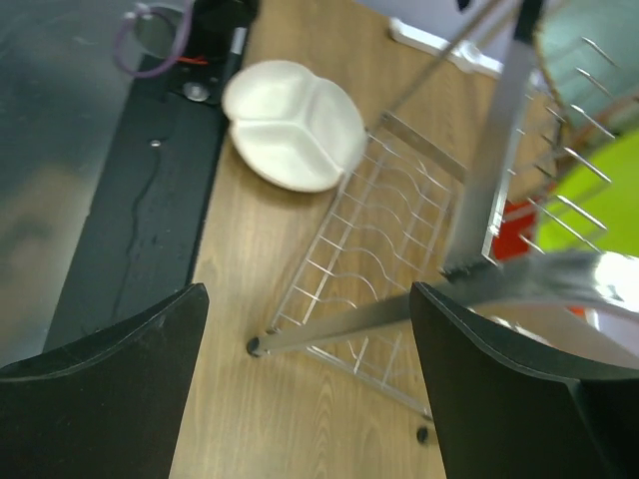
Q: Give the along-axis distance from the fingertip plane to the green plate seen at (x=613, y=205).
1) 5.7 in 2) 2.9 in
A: 2
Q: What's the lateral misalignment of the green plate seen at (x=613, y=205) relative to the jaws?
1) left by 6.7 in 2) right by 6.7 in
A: 2
